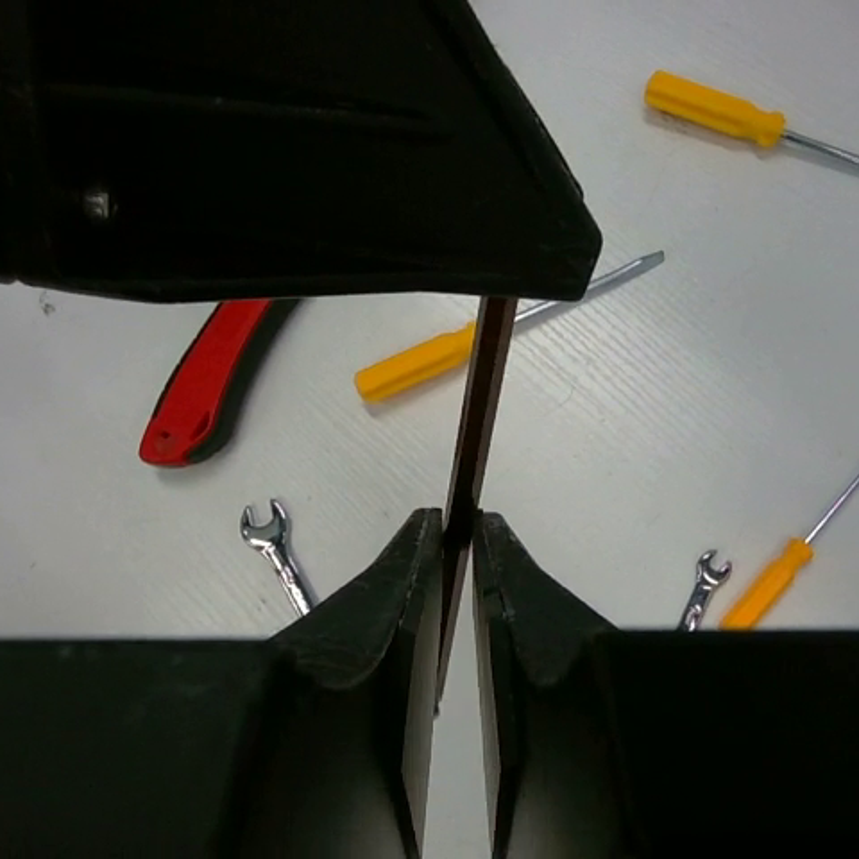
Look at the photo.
> To move the yellow handle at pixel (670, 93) off the picture by the shortest route, should it be slid left or right?
A) left
B) right
B
> The yellow handle sits toward which compass direction, west or east, if this photo was taken with the camera level and looking south?
A) west
B) east
A
